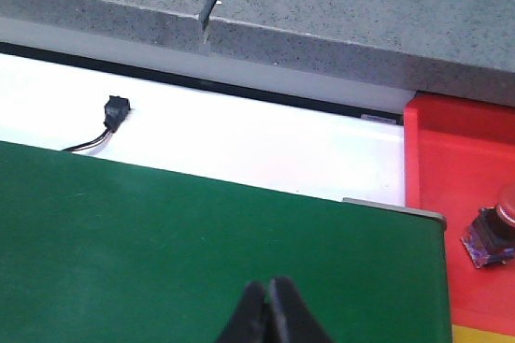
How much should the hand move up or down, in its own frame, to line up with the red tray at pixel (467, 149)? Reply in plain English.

It's 2.2 inches down.

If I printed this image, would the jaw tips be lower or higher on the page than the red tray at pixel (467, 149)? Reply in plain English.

In the image, the jaw tips appear lower than the red tray at pixel (467, 149).

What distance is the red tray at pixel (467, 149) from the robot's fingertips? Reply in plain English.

It's 16.4 inches.

